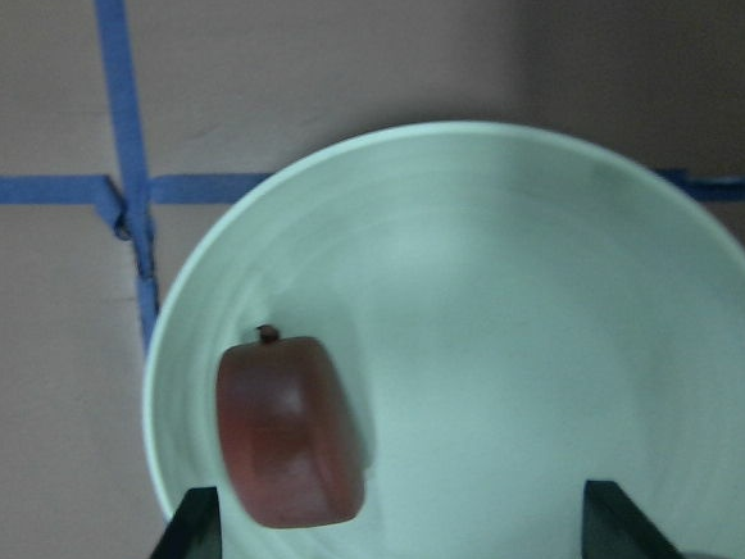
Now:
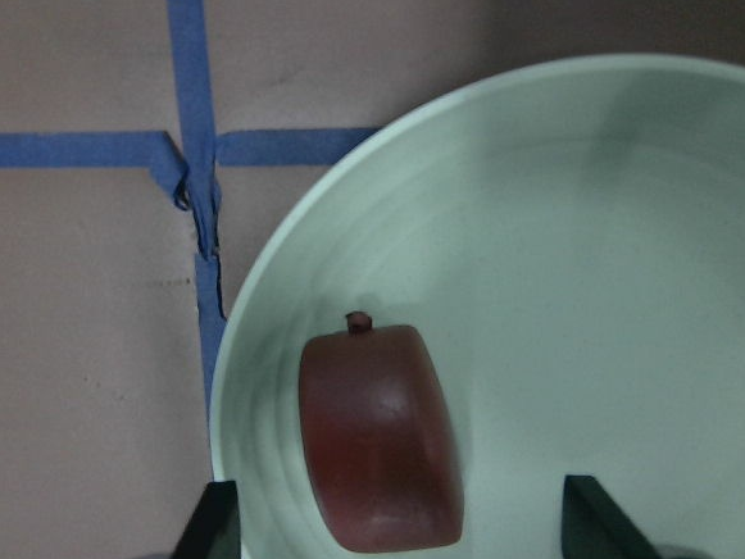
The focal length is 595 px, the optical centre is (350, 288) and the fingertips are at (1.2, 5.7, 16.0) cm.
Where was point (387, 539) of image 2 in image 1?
[290, 516]
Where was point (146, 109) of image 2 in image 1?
[91, 157]
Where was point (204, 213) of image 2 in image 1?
[142, 242]
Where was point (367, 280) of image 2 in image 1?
[279, 297]
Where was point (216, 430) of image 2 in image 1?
[150, 424]
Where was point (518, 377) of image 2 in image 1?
[413, 380]
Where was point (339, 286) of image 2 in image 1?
[255, 303]
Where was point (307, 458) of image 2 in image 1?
[223, 447]
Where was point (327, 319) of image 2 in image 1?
[247, 330]
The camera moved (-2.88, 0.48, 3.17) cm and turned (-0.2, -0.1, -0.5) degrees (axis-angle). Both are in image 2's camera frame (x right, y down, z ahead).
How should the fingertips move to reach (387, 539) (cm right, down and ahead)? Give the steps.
Same point in image 1: (290, 516)
Lens distortion: small
Without the rotation = (290, 516) rotated by (0.2, 0.1, 0.5) degrees = (289, 513)
Parallax in x = 289 − 387 = -98 px
Pixels from centre = 289 − 350 = -61 px
Depth = (focal length × move right − pixels from centre × move ahead) / parallax = (595 × (-2.88) − (-61) × 3.17) / (-98) = (-1713.6 − (-193.37)) / (-98) = -1520.23 / (-98) = 15.5 cm
Right of the camera = (x − centre x) × depth / focal length = (387 − 350) × 15.5 / 595 = 1.0 cm
Down from the camera = (y − centre y) × depth / focal length = (539 − 288) × 15.5 / 595 = 6.5 cm
From the fingertips = (right, down, depth) − fingertips = (1.0, 6.5, 15.5) − (1.2, 5.7, 16.0) = (-0.2, 0.8, -0.5) cm
If I closed now, would that point be between the fingertips? yes
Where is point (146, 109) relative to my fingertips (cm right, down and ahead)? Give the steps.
Same point in image 1: (91, 157)
Lens distortion: small
Without the rotation = (91, 157) rotated by (0.2, 0.1, 0.5) degrees = (93, 153)
Parallax in x = 93 − 146 = -53 px
Pixels from centre = 93 − 350 = -257 px
Depth = (focal length × move right − pixels from centre × move ahead) / parallax = (595 × (-2.88) − (-257) × 3.17) / (-53) = (-1713.6 − (-814.69)) / (-53) = -898.91 / (-53) = 17.0 cm
Right of the camera = (x − centre x) × depth / focal length = (146 − 350) × 17.0 / 595 = -5.8 cm
Down from the camera = (y − centre y) × depth / focal length = (109 − 288) × 17.0 / 595 = -5.1 cm
From the fingertips = (right, down, depth) − fingertips = (-5.8, -5.1, 17.0) − (1.2, 5.7, 16.0) = (-7.0, -10.8, 1.0) cm
If I closed now, would that point be between the fingertips? no
